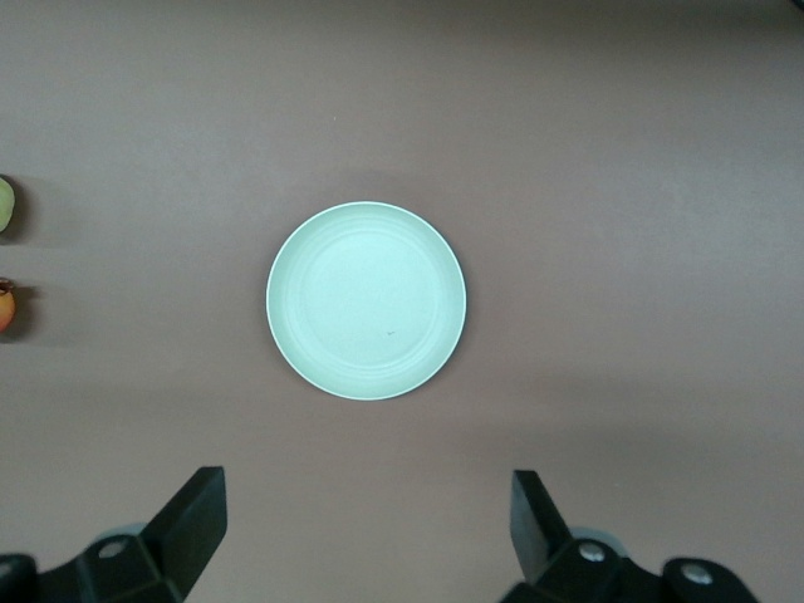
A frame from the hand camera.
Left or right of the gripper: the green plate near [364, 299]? Left.
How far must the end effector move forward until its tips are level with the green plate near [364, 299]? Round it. 41 centimeters.
